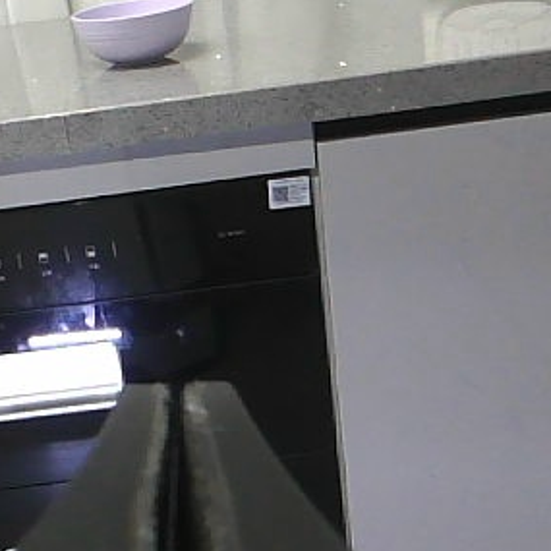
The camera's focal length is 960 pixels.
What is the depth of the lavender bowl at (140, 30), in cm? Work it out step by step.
True size ≈ 11.5 cm
Edge pixels: (81, 39), (188, 24)
Size in the image = √((188 - 81)² + (39 - 24)²) = 108 px
Depth = focal length × true size / size in the image = 960 × 11.5 / 108 = 102.2 cm
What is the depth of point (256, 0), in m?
1.392
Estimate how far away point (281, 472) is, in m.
0.094
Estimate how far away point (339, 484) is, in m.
1.048
